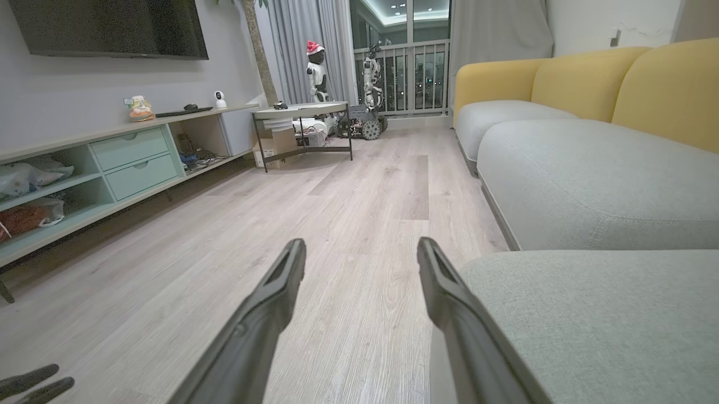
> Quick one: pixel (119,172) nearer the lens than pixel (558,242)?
No
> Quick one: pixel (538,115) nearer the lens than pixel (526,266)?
No
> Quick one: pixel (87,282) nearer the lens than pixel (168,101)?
Yes
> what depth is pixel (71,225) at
Approximately 46 inches
